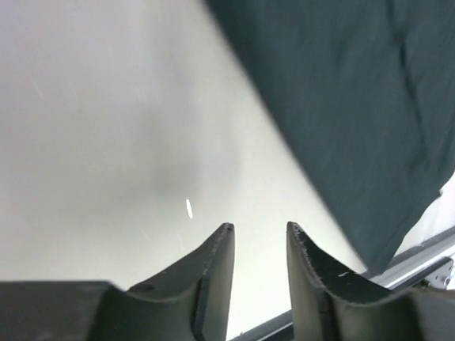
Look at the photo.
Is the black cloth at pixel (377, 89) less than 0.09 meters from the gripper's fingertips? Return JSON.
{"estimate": false}
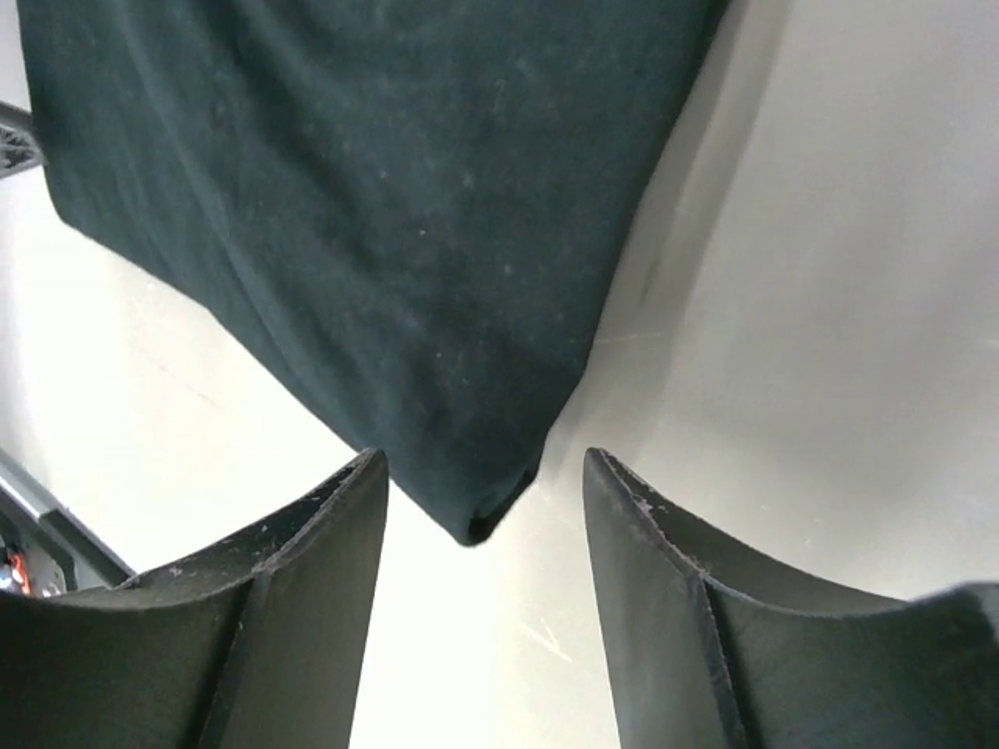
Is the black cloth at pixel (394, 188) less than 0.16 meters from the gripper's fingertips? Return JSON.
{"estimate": true}
